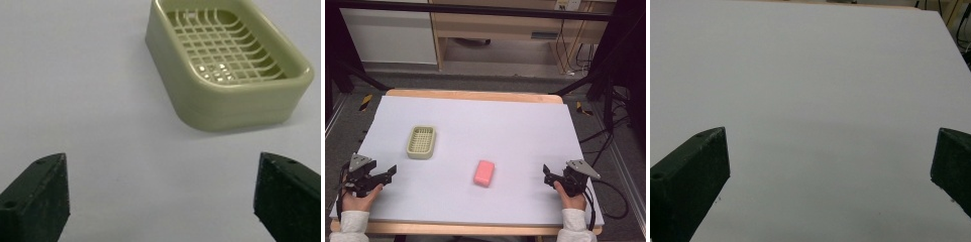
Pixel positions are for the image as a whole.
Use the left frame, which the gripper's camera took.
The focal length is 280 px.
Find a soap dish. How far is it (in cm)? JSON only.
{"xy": [226, 61], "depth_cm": 20.1}
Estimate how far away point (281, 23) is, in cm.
27.3
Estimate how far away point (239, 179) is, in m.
0.162
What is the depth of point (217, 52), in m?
0.209
